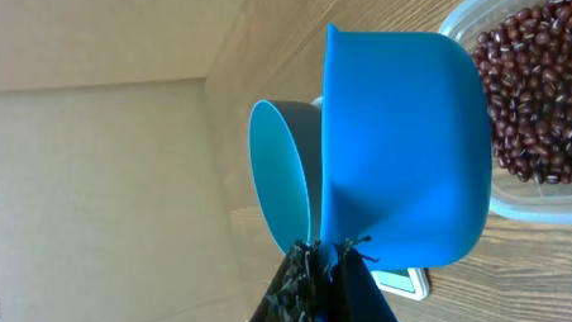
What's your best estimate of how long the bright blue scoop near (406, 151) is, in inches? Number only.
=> 2.7
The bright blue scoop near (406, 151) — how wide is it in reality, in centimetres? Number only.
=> 4.6
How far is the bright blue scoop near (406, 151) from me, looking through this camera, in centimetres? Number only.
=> 10.6
